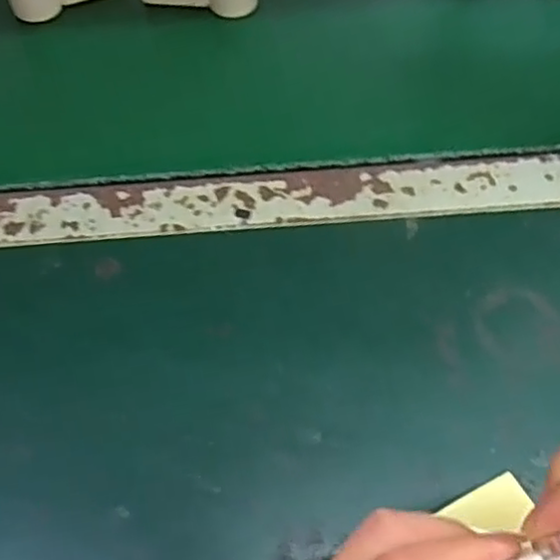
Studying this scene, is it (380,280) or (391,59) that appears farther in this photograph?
(391,59)

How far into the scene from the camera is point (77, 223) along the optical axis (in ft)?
1.365

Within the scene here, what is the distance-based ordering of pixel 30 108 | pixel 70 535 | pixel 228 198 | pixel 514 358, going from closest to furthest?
pixel 70 535 < pixel 514 358 < pixel 228 198 < pixel 30 108

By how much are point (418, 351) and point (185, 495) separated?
14.7 cm

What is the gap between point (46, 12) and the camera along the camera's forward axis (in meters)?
0.524

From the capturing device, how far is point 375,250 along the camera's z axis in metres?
0.412

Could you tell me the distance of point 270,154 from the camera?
2.180 feet

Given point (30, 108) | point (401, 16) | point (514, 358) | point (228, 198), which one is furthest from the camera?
point (401, 16)

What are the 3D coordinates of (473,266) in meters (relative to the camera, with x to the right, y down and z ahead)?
(0.114, -0.008, 0.409)

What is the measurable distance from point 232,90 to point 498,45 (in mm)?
243

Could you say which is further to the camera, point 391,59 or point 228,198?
point 391,59

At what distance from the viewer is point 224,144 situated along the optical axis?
647mm

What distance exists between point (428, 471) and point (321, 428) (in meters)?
0.058

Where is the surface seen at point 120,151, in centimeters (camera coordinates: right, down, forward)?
(-14.8, -11.8, 61.2)

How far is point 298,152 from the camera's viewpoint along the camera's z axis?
2.205ft

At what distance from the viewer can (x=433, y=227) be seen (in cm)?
42.4

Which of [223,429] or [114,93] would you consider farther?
[114,93]

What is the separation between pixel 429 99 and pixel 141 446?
18.06 inches

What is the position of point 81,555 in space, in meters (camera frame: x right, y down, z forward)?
(-0.096, 0.133, 0.322)

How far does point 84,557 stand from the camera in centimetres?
32.1

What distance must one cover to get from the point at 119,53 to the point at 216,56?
0.089 meters

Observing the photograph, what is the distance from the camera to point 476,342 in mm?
385

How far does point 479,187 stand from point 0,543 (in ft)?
1.132
